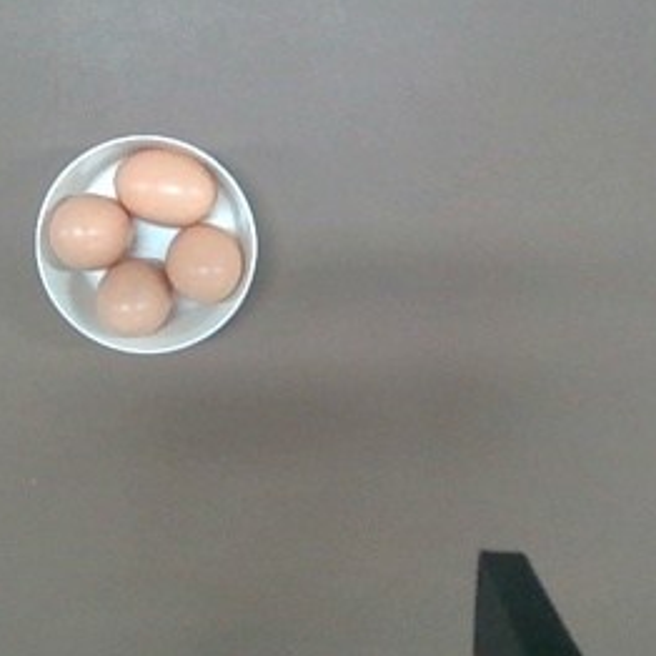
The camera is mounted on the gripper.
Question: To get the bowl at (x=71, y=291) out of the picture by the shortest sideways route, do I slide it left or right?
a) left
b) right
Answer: a)

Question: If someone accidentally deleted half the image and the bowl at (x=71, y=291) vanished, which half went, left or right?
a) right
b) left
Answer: b)

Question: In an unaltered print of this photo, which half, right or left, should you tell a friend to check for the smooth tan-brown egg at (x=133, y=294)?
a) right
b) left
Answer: b)

